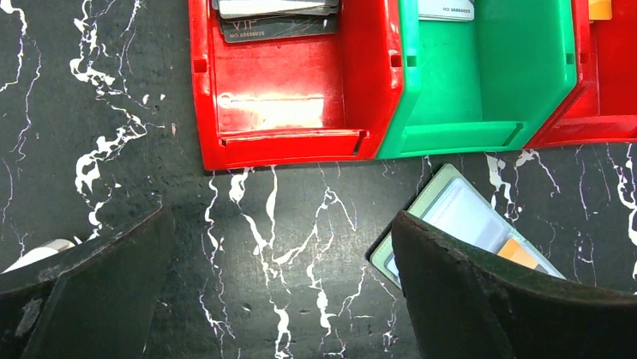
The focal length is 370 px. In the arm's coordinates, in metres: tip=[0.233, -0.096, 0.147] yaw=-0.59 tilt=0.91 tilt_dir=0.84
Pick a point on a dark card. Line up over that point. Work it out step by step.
Dark card: at (276, 27)
Where the gripper would land: (249, 198)
Error right in the image ≈ 0.018 m
Error up in the image ≈ 0.126 m
Image right, in the arm's axes = (cos(yaw), sin(yaw)) = (cos(-0.59), sin(-0.59)) = (0.831, -0.556)
Image up, in the arm's axes = (-sin(yaw), cos(yaw)) = (0.556, 0.831)
Move = error right · image right + error up · image up = 0.018 · (0.831, -0.556) + 0.126 · (0.556, 0.831) = (0.085, 0.095) m
Goal = tip + move = (0.233, -0.096) + (0.085, 0.095) = (0.318, -0.001) m
Length of the move = √(0.085² + 0.095²) = 0.127 m
Already lined up (within 0.02 m)? 0.127 ≥ 0.02, so no
